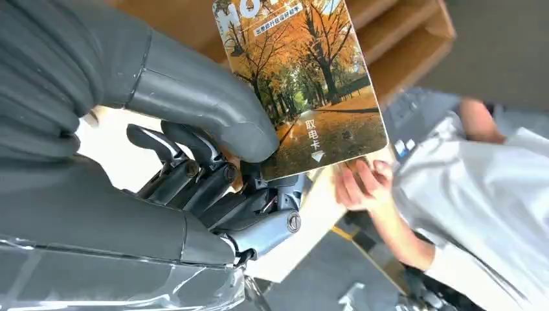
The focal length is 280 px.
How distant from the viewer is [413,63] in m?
0.201

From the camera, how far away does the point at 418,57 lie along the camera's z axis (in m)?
0.201

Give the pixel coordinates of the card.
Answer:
[304, 78]

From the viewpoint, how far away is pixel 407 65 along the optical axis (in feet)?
0.659

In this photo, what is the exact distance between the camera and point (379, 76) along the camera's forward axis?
0.203m
